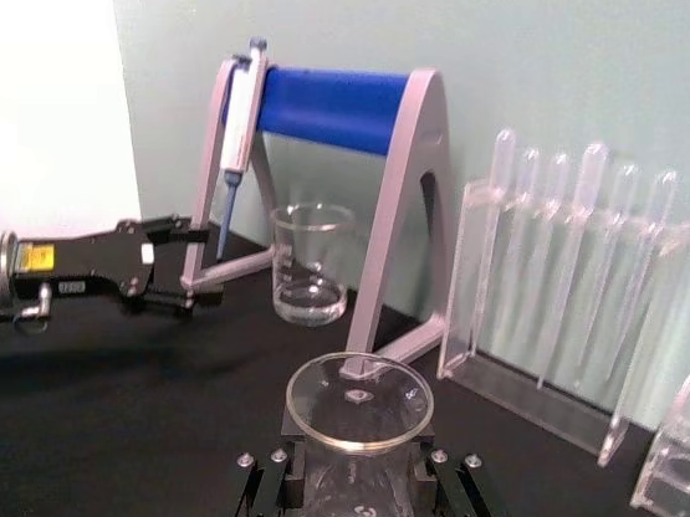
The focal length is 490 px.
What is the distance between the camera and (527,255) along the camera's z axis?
0.443m

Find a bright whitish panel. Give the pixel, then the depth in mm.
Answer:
[25, 91], 866 mm

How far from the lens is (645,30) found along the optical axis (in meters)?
0.350

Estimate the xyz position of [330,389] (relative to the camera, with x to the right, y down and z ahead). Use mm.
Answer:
(-5, 45, 167)

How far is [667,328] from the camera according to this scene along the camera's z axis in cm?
38.9

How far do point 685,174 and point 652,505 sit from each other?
23.2cm

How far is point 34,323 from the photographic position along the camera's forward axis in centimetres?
34.9

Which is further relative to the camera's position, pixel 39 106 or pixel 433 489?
pixel 39 106

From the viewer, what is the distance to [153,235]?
1.379 feet

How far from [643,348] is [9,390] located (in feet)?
1.728

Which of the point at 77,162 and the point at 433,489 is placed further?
the point at 77,162

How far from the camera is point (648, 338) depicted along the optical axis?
37.5 cm

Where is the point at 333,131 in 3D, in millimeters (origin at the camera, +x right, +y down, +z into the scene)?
(-11, -118, 456)

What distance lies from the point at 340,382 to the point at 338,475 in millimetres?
34

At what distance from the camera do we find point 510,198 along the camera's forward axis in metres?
0.394

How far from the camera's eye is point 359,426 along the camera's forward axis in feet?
0.550

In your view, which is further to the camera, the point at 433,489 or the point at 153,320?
the point at 153,320

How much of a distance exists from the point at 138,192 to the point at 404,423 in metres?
1.061
